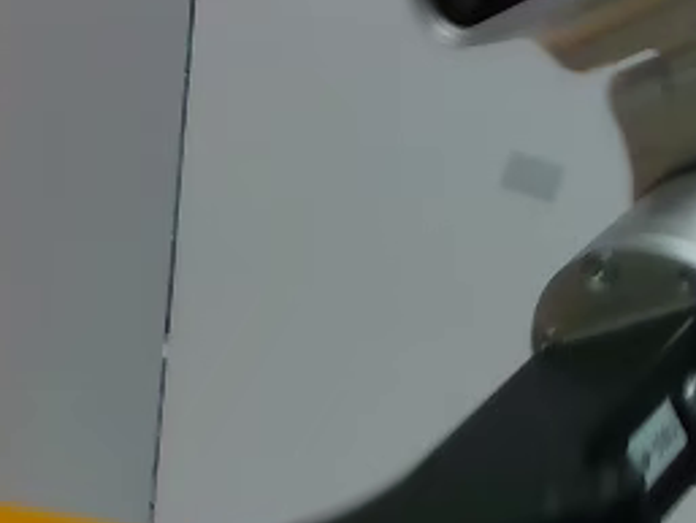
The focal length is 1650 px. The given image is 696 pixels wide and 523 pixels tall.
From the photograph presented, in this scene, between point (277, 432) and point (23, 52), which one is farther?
point (277, 432)

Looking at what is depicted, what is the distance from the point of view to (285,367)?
905 millimetres

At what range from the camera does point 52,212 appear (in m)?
0.803

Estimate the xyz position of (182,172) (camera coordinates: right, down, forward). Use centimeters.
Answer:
(-9.2, -4.9, 92.2)

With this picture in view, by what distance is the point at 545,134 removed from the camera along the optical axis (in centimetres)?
86.8

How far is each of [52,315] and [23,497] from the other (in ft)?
0.295

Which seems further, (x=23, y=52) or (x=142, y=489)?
(x=142, y=489)

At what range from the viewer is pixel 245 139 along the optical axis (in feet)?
2.998

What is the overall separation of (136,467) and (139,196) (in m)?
0.149

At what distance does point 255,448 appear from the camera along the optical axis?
0.909 metres

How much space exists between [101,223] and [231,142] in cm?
10.4

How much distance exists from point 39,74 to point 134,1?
0.097m

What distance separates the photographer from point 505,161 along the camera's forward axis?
87.4 centimetres

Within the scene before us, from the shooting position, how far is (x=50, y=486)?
0.818 metres

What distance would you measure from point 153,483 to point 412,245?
20.0cm

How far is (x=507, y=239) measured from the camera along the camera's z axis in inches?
34.36

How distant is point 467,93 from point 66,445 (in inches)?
10.95

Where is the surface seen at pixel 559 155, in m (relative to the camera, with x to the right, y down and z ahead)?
(0.109, -0.054, 0.866)

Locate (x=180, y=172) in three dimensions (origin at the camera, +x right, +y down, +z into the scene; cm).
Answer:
(-9.3, -4.9, 92.1)

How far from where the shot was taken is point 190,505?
3.016 feet
